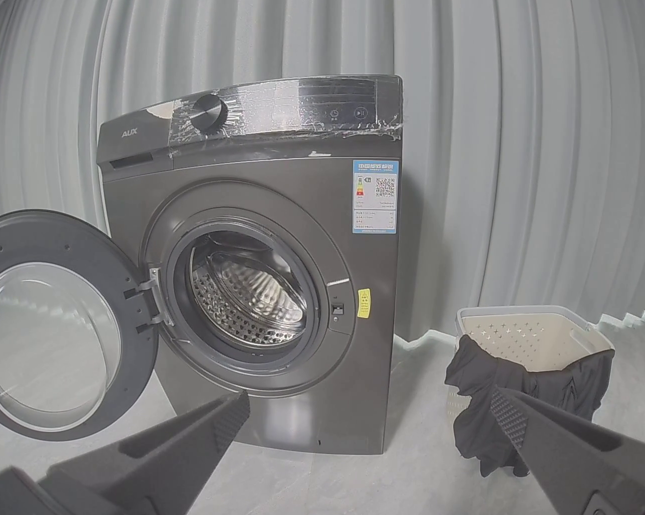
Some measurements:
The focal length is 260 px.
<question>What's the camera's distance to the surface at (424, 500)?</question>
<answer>Around 445mm.</answer>
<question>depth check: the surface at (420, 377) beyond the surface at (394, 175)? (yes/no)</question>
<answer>Yes.</answer>
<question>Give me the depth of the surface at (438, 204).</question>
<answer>Maybe 910mm.</answer>
